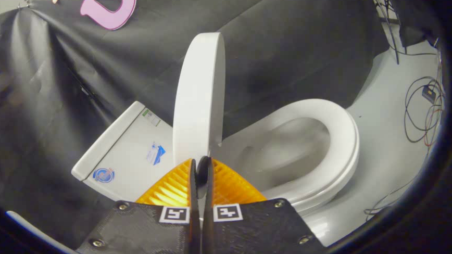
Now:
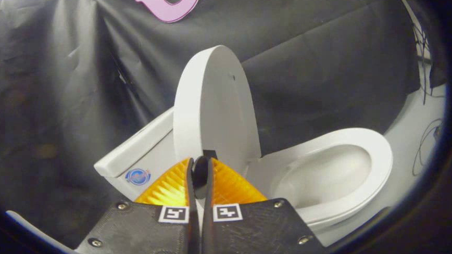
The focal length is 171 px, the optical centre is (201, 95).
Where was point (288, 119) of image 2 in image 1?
[245, 101]
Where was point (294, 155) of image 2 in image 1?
[252, 135]
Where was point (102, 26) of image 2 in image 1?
[56, 45]
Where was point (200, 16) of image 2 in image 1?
[140, 18]
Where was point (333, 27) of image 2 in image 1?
[270, 4]
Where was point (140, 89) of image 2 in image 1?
[101, 97]
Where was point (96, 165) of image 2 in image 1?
[72, 172]
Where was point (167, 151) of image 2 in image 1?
[125, 149]
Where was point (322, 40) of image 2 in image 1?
[261, 19]
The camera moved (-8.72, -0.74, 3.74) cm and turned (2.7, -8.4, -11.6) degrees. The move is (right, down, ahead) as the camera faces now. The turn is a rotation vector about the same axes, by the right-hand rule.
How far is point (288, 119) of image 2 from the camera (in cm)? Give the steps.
In image 1: (245, 101)
Lens distortion: too large to triangulate
Estimated depth ≈ 67.3 cm
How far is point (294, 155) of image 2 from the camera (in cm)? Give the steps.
In image 1: (252, 135)
Lens distortion: too large to triangulate
Estimated depth ≈ 43.0 cm
